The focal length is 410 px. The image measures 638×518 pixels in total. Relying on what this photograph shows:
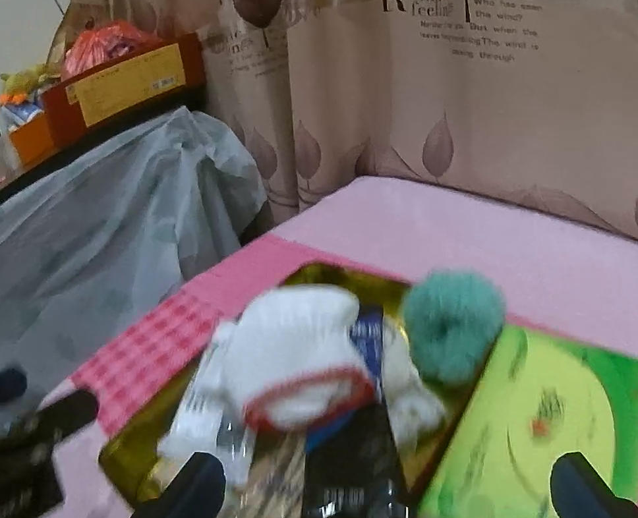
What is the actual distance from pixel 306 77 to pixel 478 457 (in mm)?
525

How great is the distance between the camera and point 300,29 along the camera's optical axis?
490mm

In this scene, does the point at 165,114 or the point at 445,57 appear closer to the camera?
the point at 445,57

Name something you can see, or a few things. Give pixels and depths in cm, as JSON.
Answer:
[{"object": "green tissue pack", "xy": [548, 441], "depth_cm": 14.5}, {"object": "gold tin", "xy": [123, 454], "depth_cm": 22.1}, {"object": "black packet", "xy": [350, 474], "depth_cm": 15.5}, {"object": "white knit glove", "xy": [298, 355], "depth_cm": 18.8}, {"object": "teal fluffy ball", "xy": [453, 329], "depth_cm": 24.7}]

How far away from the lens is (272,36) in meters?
0.585

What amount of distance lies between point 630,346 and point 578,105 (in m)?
0.272

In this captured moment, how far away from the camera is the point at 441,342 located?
0.254m

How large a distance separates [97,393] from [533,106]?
54.7cm

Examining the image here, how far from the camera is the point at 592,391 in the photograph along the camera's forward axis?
0.525 ft

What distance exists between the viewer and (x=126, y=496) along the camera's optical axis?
0.625ft

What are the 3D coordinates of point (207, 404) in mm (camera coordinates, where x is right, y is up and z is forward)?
(-66, -80, 216)

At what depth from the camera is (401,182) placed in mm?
594

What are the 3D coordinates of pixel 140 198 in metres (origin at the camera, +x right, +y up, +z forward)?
(-0.373, 0.138, 0.786)

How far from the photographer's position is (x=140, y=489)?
22.1cm

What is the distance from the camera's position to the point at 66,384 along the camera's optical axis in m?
0.354

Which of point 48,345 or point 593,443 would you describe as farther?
point 48,345

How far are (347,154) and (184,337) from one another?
1.300 feet

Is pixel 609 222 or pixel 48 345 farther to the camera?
pixel 48 345
